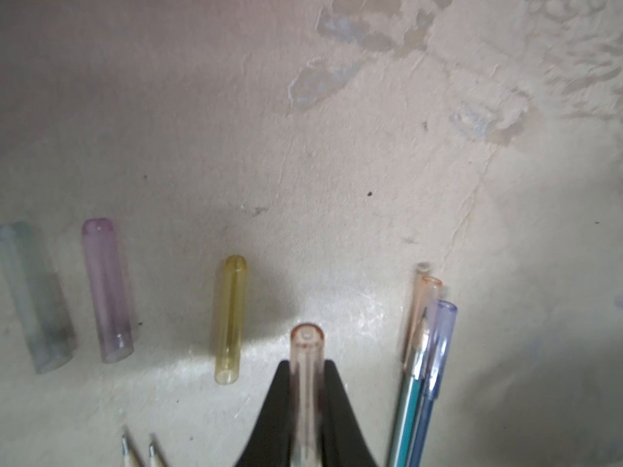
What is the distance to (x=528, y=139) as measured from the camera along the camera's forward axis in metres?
0.136

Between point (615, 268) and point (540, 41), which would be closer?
point (540, 41)

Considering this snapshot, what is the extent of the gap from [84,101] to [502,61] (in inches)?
6.97

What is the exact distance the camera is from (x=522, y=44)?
12.6 centimetres

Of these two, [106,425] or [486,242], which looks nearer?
[106,425]

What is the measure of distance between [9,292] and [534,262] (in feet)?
0.785

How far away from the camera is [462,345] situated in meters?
0.144

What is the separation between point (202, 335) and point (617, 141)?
0.245 m

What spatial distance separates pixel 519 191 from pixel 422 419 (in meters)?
0.126

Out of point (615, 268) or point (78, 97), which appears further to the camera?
point (615, 268)

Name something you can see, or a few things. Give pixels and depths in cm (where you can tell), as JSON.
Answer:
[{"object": "clear pinkish cap", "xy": [307, 344]}, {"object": "yellow cap", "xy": [230, 319], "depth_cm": 11.0}]

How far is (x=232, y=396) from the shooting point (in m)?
0.116

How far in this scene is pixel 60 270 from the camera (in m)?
0.093

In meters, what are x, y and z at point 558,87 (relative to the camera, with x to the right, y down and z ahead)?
(0.130, -0.072, 0.136)

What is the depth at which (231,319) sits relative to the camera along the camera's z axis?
0.110 meters

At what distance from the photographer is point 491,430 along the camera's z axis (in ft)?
0.528

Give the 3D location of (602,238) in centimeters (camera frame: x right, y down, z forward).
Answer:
(17.8, 0.3, 16.1)

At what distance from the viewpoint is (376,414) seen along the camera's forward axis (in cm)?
13.6
